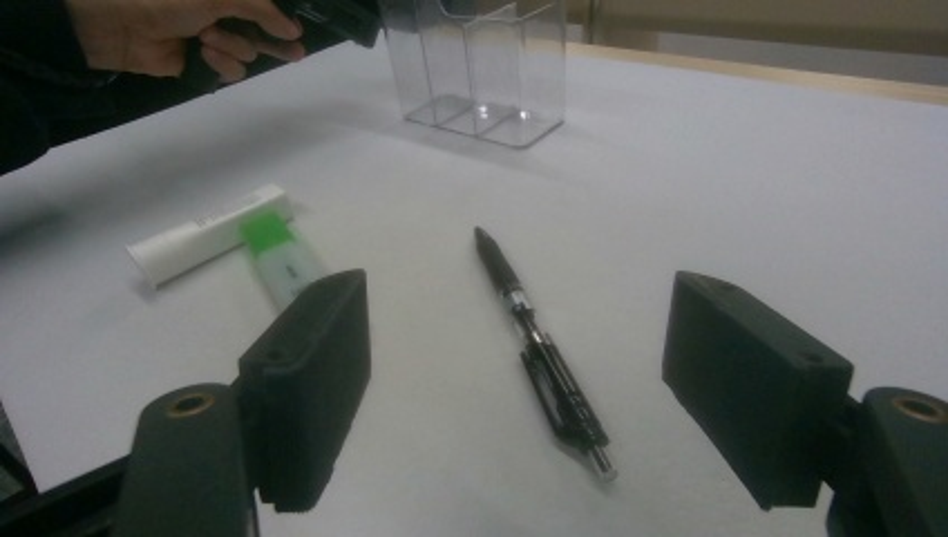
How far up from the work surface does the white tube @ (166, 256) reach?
Around 2.2 centimeters
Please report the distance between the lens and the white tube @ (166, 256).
Around 25.9 centimeters
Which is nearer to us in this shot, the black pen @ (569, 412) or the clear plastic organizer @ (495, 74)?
The black pen
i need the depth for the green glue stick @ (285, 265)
Around 24.4 centimeters
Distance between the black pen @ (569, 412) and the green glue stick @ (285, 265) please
Around 15.6 centimeters
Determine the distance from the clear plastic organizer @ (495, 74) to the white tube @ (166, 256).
Around 22.4 centimeters
